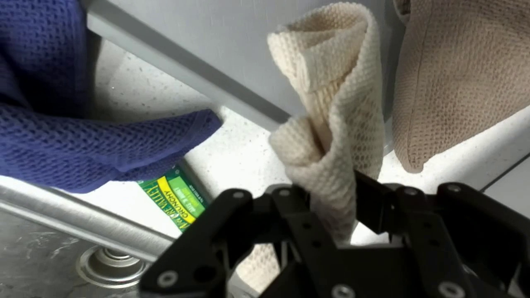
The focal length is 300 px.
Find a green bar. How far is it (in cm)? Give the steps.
Location: (174, 197)
Endpoints: (159, 208), (189, 181)
Size in pixels = √((189 − 159)² + (208 − 181)²) = 40 px
True size ≈ 4.0 cm
Distance = focal length × true size / size in pixels = 300 × 4.0 / 40 = 30.0 cm
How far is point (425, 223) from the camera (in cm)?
9.4
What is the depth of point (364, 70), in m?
0.149
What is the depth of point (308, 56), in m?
0.141
